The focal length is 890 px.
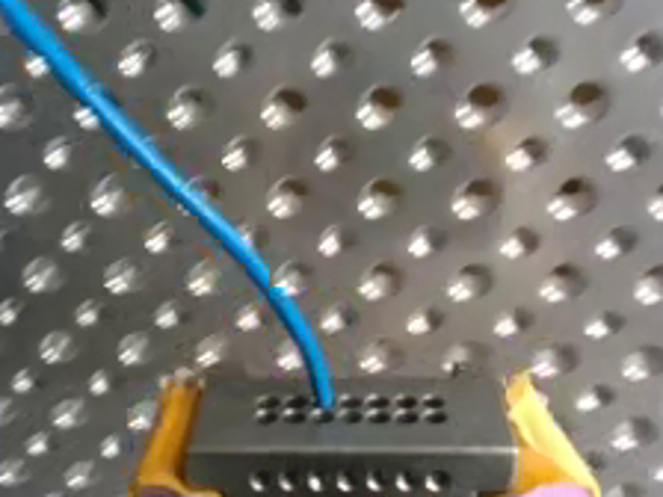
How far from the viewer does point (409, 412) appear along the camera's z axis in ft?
0.386

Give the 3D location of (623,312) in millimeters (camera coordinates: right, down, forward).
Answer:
(65, 14, 199)

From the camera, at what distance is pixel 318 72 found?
0.183 meters

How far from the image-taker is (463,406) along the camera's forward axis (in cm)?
11.9

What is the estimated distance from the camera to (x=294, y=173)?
0.193 meters

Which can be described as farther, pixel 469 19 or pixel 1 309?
pixel 1 309

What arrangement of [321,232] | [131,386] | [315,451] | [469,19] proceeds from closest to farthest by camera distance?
[315,451] < [469,19] < [321,232] < [131,386]

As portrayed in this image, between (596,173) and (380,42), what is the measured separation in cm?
5.2

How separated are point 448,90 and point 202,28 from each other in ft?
0.167

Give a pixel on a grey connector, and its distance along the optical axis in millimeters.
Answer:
[353, 439], 112 millimeters

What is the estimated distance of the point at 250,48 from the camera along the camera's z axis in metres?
0.182

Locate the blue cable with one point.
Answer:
(128, 137)

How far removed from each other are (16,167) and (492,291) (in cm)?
11.0

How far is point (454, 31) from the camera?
17.6 centimetres

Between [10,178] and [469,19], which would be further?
[10,178]

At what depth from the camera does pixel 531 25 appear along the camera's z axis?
0.174 meters

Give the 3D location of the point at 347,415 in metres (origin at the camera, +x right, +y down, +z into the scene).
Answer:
(0.002, 0.022, 0.118)

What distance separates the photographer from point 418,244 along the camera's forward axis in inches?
7.81

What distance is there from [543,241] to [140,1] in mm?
97
